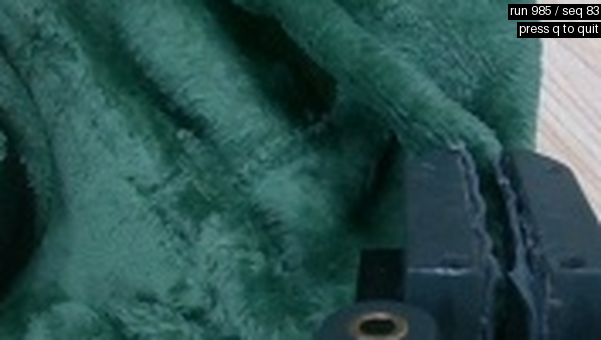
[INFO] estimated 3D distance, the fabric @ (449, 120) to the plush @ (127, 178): 2.5 inches.
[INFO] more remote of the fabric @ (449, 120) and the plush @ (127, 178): The plush.
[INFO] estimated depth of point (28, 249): 6.2 inches.
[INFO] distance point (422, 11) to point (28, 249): 3.8 inches.
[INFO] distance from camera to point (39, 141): 6.0 inches.
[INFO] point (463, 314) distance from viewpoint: 2.9 inches.
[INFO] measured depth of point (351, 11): 4.5 inches.
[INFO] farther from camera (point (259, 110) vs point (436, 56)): Point (259, 110).
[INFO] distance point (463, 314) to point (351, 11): 2.2 inches.
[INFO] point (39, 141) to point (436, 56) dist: 3.3 inches.
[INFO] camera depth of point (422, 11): 4.3 inches.
